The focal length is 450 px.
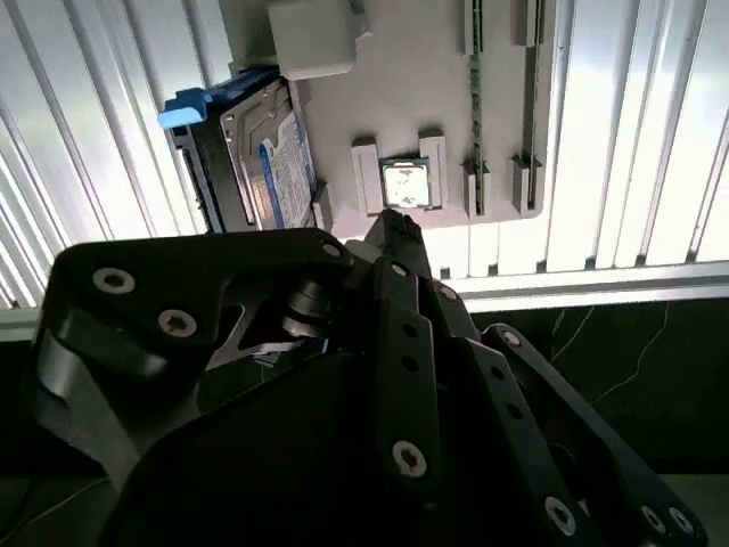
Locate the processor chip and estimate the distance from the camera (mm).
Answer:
[404, 184], 327 mm

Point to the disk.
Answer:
(268, 171)

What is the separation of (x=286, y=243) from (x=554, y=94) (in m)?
0.273

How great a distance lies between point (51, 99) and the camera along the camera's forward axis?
12.64 inches

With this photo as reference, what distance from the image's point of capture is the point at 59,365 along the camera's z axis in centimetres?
7.2

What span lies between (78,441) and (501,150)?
0.308 m

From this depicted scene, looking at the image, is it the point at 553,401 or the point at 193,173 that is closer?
the point at 553,401

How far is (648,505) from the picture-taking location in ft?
0.276

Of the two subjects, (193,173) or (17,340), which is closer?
(193,173)

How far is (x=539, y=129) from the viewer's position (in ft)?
1.008

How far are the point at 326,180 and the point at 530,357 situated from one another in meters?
0.246

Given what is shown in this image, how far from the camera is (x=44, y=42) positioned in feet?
0.992

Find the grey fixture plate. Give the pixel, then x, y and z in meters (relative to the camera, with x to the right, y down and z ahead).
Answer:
(420, 91), at (0.039, -0.121, 0.303)

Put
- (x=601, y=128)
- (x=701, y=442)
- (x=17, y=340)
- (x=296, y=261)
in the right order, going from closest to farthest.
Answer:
(x=296, y=261) → (x=601, y=128) → (x=17, y=340) → (x=701, y=442)

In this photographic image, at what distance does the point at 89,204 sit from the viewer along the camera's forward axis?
36.1 centimetres

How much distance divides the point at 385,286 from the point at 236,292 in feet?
0.124

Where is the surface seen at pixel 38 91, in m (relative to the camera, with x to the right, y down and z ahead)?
(-0.232, -0.128, 0.319)

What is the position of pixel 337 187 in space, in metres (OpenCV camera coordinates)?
(-0.019, -0.063, 0.338)

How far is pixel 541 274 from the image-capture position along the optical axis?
1.243 feet

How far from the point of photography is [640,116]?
0.312 metres
